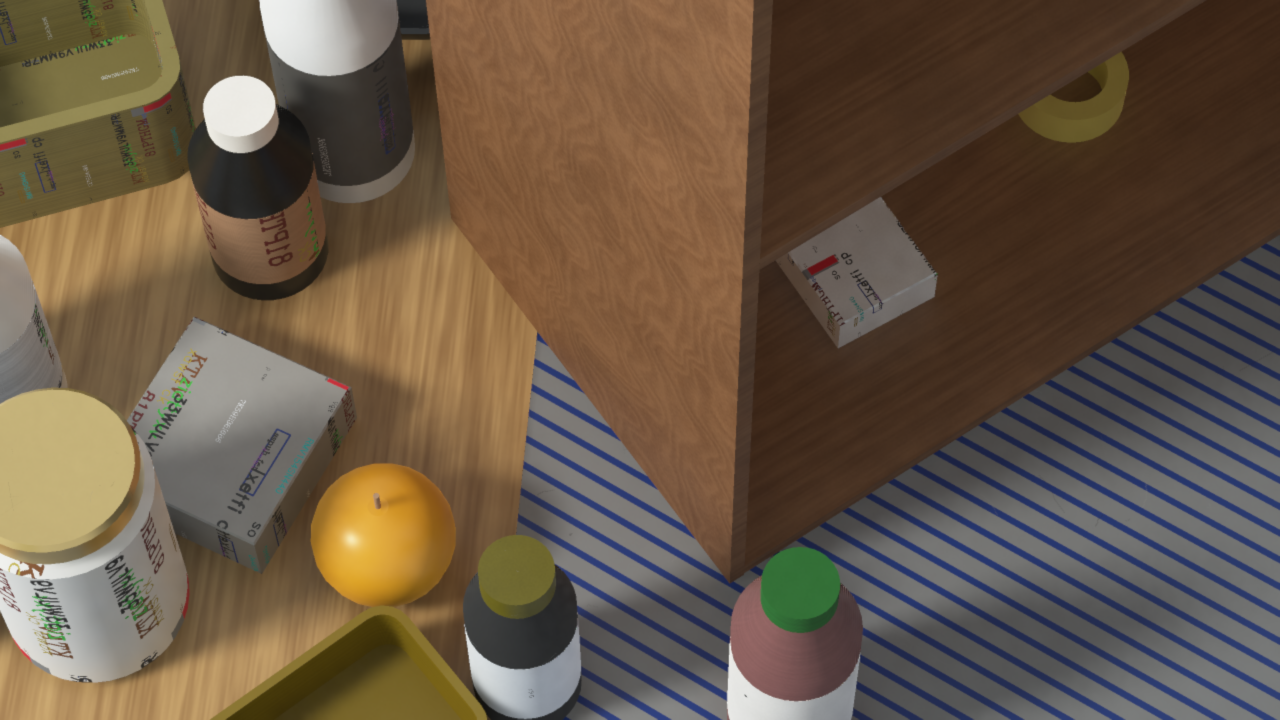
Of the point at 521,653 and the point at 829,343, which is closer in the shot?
the point at 521,653

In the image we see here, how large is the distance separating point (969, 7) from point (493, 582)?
28.7 centimetres

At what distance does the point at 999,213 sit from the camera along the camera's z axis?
145.5 centimetres

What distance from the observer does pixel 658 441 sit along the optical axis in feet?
4.45

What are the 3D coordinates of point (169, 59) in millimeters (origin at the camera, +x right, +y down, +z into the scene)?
(-207, -132, 1427)

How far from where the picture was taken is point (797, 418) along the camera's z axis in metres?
1.41

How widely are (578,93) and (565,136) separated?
0.04 meters

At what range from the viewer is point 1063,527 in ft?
4.56

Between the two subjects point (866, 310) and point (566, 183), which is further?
point (866, 310)

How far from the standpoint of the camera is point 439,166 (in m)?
1.48

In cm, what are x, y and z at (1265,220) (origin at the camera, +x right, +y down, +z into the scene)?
(28.0, -6.2, 145.2)

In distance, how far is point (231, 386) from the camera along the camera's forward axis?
1390 millimetres

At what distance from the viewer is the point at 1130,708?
53.18 inches

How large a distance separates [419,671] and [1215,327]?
0.38 meters

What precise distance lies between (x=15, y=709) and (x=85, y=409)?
15.6 cm

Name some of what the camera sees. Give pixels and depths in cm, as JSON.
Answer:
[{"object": "bottle", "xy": [522, 633], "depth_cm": 127.0}, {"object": "box", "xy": [239, 440], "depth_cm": 137.8}]

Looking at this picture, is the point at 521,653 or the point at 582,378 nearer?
the point at 521,653

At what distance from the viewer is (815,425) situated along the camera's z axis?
1405 millimetres
